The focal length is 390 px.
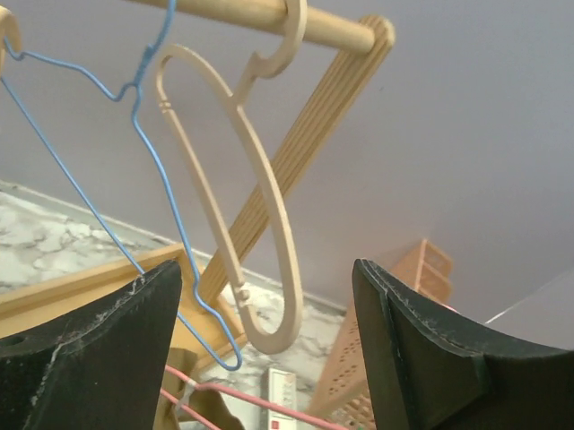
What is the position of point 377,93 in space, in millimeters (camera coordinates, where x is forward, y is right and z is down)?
(609, 142, -190)

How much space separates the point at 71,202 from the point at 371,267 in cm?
79.1

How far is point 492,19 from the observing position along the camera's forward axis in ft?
1.760

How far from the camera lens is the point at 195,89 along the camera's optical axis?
2.015 feet

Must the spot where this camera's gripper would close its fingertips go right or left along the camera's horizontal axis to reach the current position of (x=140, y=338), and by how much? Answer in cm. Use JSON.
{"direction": "left", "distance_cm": 3.3}

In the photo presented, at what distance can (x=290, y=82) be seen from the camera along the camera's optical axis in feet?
1.972

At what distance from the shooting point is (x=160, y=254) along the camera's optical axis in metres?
0.737

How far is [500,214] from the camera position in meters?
0.763

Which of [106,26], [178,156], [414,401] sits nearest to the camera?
[414,401]

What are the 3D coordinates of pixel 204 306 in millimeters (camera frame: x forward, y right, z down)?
(710, -150, 169)

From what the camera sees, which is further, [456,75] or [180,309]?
[180,309]

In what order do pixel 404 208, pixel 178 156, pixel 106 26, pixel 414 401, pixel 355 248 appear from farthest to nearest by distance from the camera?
pixel 355 248 → pixel 404 208 → pixel 178 156 → pixel 106 26 → pixel 414 401

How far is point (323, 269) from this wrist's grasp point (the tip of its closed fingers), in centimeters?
74.2

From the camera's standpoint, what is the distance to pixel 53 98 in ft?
2.087

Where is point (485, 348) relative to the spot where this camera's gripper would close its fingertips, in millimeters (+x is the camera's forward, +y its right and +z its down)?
(-83, 41, 2)

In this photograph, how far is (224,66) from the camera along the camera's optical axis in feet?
1.936

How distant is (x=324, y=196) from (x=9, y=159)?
592 millimetres

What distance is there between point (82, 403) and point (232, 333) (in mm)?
662

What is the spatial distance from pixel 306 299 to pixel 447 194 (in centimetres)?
39.7

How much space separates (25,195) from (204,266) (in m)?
0.368

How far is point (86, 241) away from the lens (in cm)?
73.2

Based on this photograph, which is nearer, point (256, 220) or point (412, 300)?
point (412, 300)

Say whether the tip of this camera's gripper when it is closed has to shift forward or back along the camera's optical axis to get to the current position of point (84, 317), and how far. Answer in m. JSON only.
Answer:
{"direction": "back", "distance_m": 0.061}

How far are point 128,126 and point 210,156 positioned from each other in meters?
0.146

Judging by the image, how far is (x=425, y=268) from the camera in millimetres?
752

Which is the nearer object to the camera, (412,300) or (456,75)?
(412,300)

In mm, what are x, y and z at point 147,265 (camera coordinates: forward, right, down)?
(728, -262, 96)
